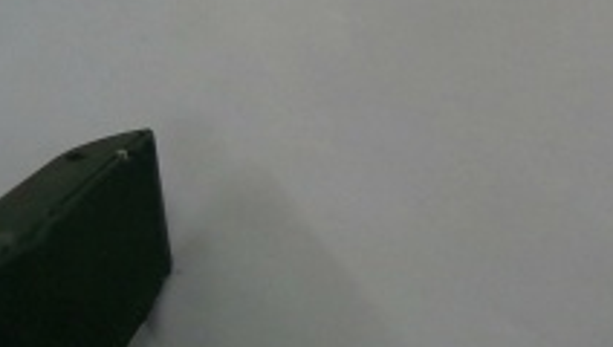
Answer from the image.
### whether point 102,44 is farther from the viewer than point 296,267
yes

### What's the as-the-crow-flies distance from point 258,140 to point 383,59 (inches)? Tell me briefly.
Between point 258,140 and point 383,59, the distance is 1.0 inches.

### Depth to point 493,105, please. In inches, please. Tell me briefly.
Seen from the camera, point 493,105 lies at a depth of 4.1 inches.

### How far into the scene is point 426,62, counting from the camera (inches)? Tell me briefly.
The distance from the camera to point 426,62 is 4.2 inches.

### i need the depth for point 244,24
In inches, please. Tell me briefly.
The camera is separated from point 244,24 by 4.6 inches.

### How far is point 383,59 from me, looking through this camera (inches)? Tell me briefly.
The estimated depth of point 383,59 from the camera is 4.3 inches.

### Roughly how far is point 296,267 from point 426,62 in the actual scene (inches)? Tell me briefly.
Measured in 3D, the distance from point 296,267 to point 426,62 is 1.6 inches.

### Please determine how far apart point 244,24 and point 493,105 are. In inches, please. Tell me briefly.
The vector from point 244,24 to point 493,105 has a length of 1.9 inches.

